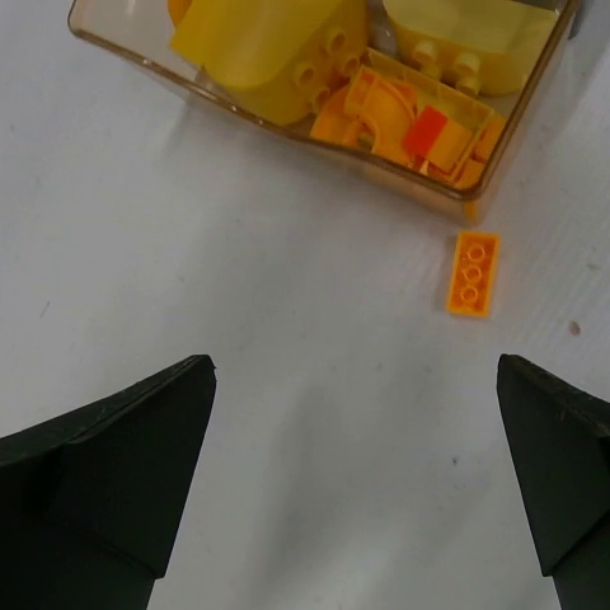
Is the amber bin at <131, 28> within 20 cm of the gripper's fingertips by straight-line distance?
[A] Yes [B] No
A
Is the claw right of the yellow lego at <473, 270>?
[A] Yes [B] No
B
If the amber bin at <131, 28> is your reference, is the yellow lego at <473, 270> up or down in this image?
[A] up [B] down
B
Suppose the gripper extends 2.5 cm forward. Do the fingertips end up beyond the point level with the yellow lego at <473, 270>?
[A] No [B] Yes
A
